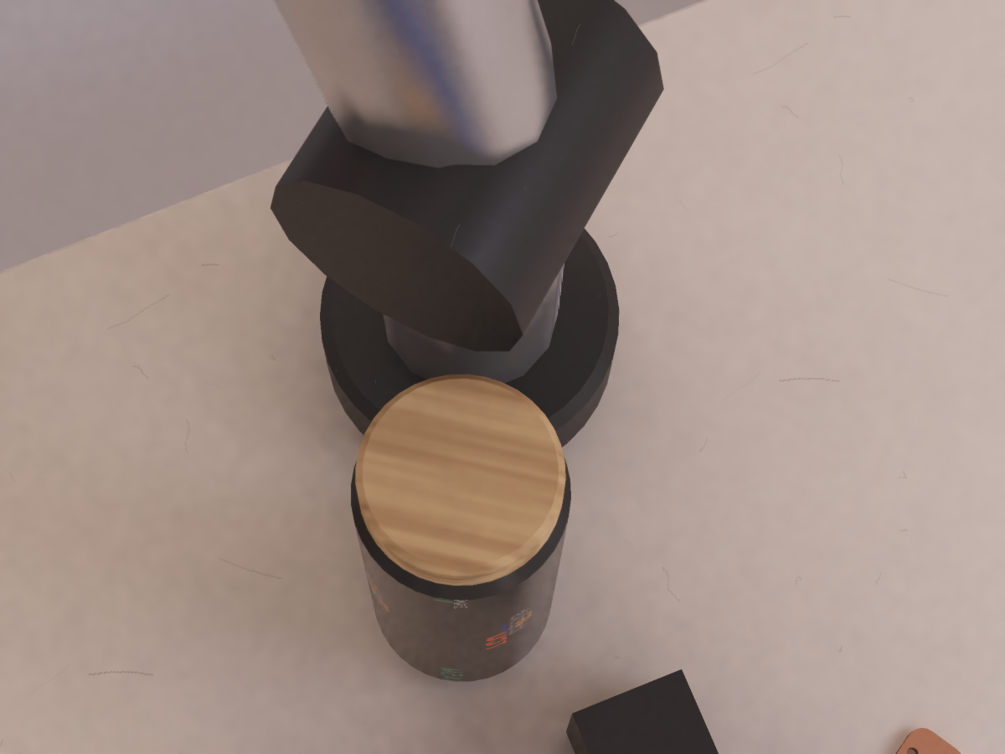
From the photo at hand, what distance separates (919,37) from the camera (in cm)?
69.1

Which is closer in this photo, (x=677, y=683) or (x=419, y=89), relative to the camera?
(x=419, y=89)

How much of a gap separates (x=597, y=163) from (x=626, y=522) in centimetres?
17.9

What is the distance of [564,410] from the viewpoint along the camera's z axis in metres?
0.601

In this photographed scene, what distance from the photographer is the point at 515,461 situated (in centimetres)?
47.5

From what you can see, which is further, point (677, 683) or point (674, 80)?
point (674, 80)

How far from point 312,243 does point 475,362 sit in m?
0.094

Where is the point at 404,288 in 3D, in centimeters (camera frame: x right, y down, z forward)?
(-2.7, -2.5, 49.5)

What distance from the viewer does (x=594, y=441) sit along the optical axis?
0.633 meters

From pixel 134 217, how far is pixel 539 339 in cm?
42.9

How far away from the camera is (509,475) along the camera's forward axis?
1.553ft

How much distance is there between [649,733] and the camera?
561 mm

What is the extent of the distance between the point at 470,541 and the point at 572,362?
0.150 m

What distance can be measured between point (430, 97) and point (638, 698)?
0.225 m

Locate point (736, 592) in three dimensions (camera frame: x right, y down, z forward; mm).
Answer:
(81, 74, 615)

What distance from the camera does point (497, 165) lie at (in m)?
0.459

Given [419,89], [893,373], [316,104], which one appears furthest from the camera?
[316,104]

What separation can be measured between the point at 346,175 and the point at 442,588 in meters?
0.114

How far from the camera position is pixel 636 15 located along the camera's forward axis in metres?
0.992

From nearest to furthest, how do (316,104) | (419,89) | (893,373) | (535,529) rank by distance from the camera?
1. (419,89)
2. (535,529)
3. (893,373)
4. (316,104)

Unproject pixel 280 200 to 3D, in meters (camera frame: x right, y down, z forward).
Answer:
(-0.060, -0.048, 0.483)

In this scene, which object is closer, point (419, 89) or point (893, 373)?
point (419, 89)

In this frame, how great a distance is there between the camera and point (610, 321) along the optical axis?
2.009ft
